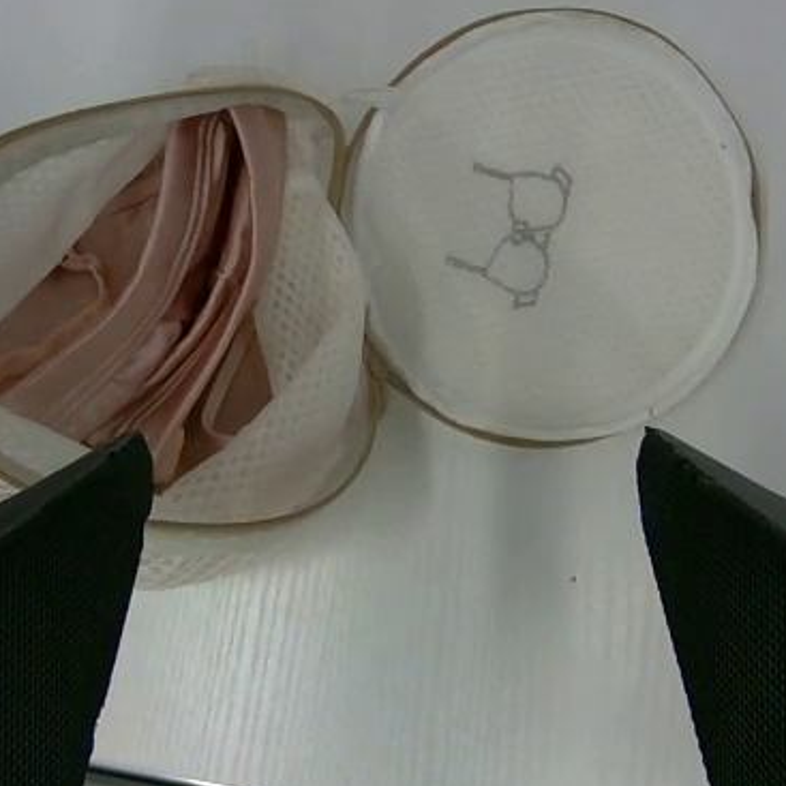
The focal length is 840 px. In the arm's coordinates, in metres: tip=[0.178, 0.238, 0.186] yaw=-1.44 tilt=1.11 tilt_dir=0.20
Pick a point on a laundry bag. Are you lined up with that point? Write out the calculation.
Laundry bag: pixel (288, 401)
Spot straight below the gripper: (459, 498)
Gap right in the picture ~ -0.051 m
Gap up in the picture ~ 0.029 m
Picture right, in the arm's axes = (cos(yaw), sin(yaw)) = (cos(-1.44), sin(-1.44)) = (0.130, -0.991)
Picture up, in the arm's axes = (-sin(yaw), cos(yaw)) = (0.991, 0.130)
Move = gap right * picture right + gap up * picture up = -0.051 * (0.130, -0.991) + 0.029 * (0.991, 0.130) = (0.022, 0.054) m
New position = tip + move = (0.178, 0.238) + (0.022, 0.054) = (0.200, 0.292) m
Distance to move = sqrt(0.022**2 + 0.054**2) = 0.058 m
Lined up (within 0.02 m)? 0.058 >= 0.02, so no
